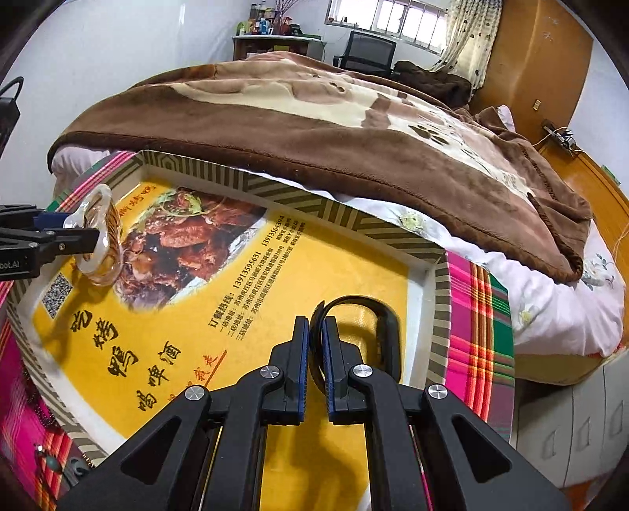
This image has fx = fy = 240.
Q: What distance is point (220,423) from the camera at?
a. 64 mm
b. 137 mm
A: a
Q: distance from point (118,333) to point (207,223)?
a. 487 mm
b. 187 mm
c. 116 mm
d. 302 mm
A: c
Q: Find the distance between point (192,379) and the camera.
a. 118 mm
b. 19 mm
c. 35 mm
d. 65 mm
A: a
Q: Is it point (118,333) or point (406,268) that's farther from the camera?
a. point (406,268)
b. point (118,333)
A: a
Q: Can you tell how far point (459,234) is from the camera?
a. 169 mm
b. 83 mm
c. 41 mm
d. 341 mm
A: d
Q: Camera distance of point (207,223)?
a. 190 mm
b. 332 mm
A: a
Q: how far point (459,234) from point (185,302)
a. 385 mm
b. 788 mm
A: a
